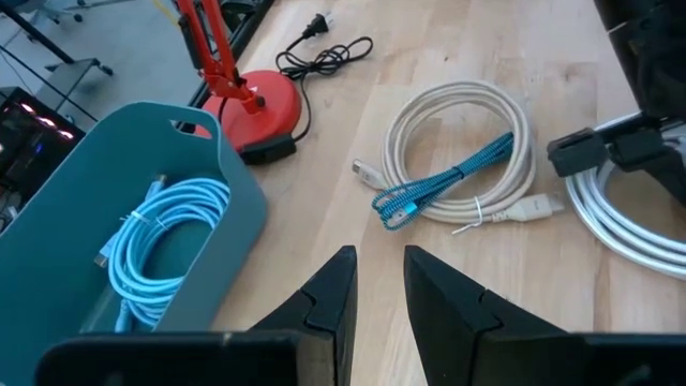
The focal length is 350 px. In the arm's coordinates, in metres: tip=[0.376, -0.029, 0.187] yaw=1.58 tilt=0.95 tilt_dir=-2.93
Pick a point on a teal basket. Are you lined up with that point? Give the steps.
Teal basket: pixel (58, 296)
Spot straight below the gripper: (427, 355)
Offset right in the image ~ -0.370 m
Offset up in the image ~ 0.065 m
Image right, in the arm's axes = (cos(yaw), sin(yaw)) = (cos(1.58), sin(1.58)) = (-0.009, 1.000)
Image up, in the arm's axes = (-sin(yaw), cos(yaw)) = (-1.000, -0.009)
Move = offset right * image right + offset up * image up = -0.370 * (-0.009, 1.000) + 0.065 * (-1.000, -0.009) = (-0.062, -0.371) m
Goal = tip + move = (0.376, -0.029) + (-0.062, -0.371) = (0.314, -0.400) m
Distance to move = sqrt((-0.062)**2 + (-0.371)**2) = 0.376 m
Lined up (within 0.02 m)? 0.376 >= 0.02, so no
